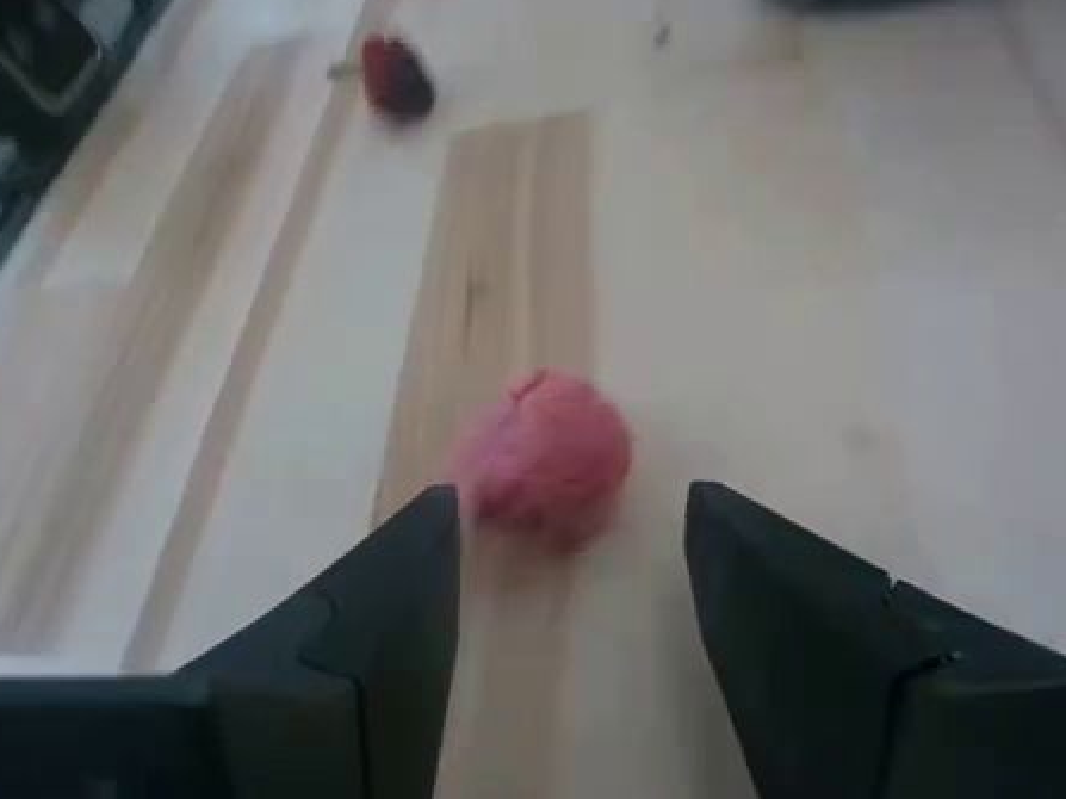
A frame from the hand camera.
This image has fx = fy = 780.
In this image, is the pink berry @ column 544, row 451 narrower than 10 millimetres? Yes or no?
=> no
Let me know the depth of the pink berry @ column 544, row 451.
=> The camera sees the pink berry @ column 544, row 451 at a depth of 115 millimetres.
